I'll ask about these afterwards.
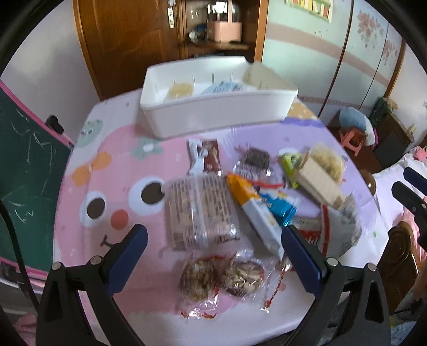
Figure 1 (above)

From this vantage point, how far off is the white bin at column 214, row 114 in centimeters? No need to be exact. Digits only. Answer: 28
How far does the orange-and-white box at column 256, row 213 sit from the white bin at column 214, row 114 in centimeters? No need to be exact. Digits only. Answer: 19
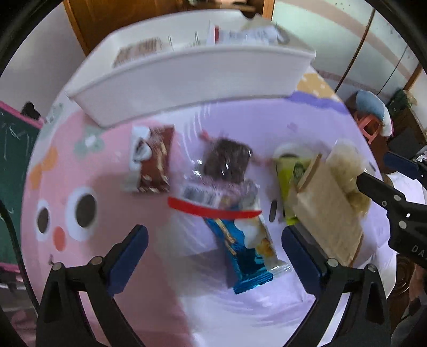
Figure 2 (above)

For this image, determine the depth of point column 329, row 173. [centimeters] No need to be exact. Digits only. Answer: 13
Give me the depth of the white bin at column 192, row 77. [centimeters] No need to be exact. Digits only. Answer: 15
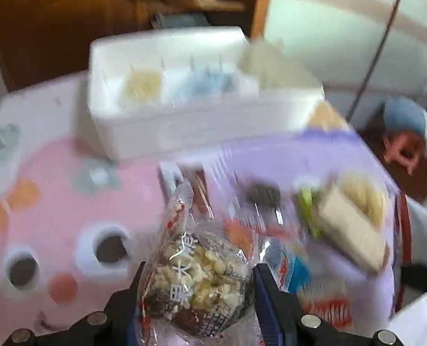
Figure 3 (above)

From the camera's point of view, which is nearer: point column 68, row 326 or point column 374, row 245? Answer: point column 68, row 326
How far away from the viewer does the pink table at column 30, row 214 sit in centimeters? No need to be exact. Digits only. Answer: 26
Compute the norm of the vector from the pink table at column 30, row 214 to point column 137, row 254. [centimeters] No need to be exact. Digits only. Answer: 15
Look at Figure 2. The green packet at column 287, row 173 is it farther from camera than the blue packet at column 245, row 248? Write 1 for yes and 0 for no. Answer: 1
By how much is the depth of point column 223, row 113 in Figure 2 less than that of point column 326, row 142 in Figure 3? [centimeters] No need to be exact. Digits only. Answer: 22
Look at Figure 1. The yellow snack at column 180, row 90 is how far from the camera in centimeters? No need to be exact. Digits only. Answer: 37
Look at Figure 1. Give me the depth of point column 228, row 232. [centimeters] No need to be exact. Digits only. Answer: 18
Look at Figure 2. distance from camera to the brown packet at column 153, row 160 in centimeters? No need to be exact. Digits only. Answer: 15
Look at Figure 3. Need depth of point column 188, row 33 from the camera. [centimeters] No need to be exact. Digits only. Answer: 45
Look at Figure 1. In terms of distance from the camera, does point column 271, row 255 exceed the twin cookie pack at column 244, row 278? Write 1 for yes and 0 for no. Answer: 1
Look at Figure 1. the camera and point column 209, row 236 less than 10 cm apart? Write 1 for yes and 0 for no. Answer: 0
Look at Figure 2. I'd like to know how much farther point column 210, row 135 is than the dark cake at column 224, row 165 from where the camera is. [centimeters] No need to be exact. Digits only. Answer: 4
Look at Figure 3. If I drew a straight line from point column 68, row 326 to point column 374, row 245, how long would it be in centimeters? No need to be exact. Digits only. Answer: 35
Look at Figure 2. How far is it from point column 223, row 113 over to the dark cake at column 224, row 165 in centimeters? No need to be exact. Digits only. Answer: 9
